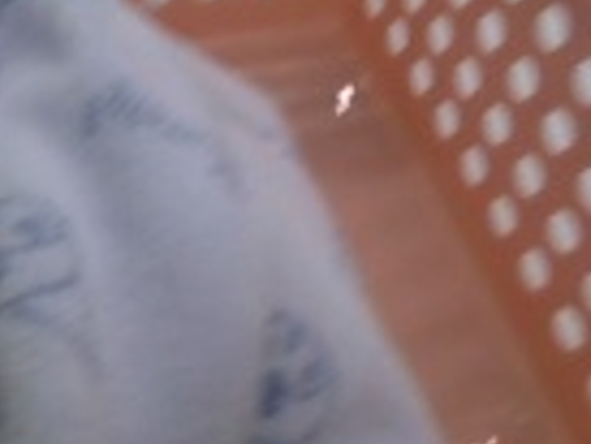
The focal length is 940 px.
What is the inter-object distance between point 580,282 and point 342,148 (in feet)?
0.25

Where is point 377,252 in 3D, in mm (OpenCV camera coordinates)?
(20, 7, 244)

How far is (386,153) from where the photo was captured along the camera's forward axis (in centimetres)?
26.1

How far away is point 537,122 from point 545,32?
0.02m

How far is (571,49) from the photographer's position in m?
0.20

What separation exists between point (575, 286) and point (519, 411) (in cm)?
3.5

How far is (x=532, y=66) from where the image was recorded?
208 mm

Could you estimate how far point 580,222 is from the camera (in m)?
0.20

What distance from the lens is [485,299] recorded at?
9.43 inches

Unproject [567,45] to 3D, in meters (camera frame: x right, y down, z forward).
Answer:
(0.055, -0.037, 0.197)

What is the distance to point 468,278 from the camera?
24.3 centimetres

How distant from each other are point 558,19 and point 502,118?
0.100 ft

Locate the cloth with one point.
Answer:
(144,342)

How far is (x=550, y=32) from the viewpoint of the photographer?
20.0 cm

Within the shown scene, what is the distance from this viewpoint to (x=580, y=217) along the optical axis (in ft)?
0.67
